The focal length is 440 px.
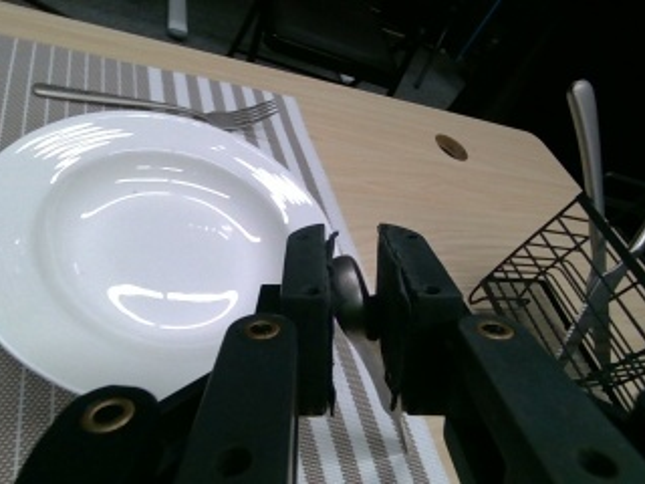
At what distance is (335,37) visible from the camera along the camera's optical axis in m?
1.115

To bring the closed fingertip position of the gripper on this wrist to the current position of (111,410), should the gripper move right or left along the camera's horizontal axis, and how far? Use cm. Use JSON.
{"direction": "left", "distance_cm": 3.7}

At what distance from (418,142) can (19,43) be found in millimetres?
405

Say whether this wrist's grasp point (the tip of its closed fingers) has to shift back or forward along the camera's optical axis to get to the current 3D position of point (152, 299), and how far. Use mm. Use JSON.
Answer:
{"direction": "forward", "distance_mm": 140}

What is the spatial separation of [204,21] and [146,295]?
1816 mm

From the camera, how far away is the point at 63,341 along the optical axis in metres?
0.195

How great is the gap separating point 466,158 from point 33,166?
471 mm

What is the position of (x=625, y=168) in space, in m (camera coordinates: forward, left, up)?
(1.289, -0.892, 0.217)

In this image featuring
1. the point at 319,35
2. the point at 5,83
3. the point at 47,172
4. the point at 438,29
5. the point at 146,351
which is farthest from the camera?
the point at 438,29

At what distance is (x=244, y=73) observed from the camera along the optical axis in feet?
1.499

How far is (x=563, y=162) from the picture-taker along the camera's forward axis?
4.849 feet

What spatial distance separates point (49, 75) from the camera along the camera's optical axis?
33.5 centimetres

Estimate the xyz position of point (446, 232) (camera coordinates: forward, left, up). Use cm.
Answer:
(43.3, -12.2, 0.9)

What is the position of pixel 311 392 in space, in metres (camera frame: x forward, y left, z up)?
(0.079, 0.002, -0.027)

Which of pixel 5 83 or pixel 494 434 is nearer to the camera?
pixel 494 434

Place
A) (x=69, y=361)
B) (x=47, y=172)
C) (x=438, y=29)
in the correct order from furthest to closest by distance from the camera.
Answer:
(x=438, y=29) → (x=47, y=172) → (x=69, y=361)

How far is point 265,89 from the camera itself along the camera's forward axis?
454 millimetres

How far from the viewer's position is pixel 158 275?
26.3 centimetres

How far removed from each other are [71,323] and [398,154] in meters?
0.374

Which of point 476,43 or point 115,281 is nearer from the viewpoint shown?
point 115,281

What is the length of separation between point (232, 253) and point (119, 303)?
8.1 centimetres

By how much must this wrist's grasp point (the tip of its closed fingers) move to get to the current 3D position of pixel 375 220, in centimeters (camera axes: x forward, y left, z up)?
(28.5, -4.0, 2.6)

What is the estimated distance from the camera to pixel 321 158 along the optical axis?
16.53 inches

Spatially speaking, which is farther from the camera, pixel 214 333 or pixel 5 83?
pixel 5 83

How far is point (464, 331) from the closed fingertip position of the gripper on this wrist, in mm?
45

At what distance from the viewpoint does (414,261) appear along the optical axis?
0.295 feet

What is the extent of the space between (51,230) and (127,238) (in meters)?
0.042
